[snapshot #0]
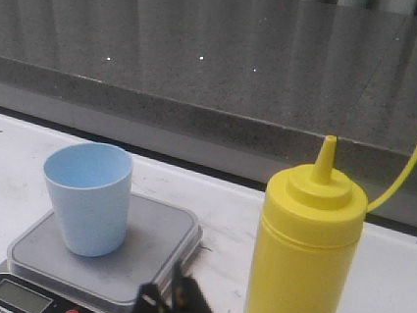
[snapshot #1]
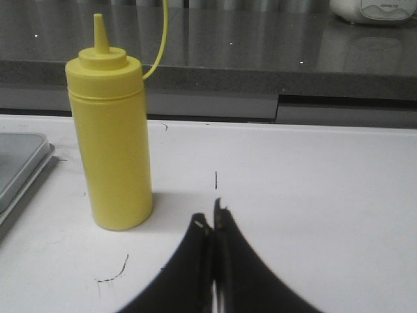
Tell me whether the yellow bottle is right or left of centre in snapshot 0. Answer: right
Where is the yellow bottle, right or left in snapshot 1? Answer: left
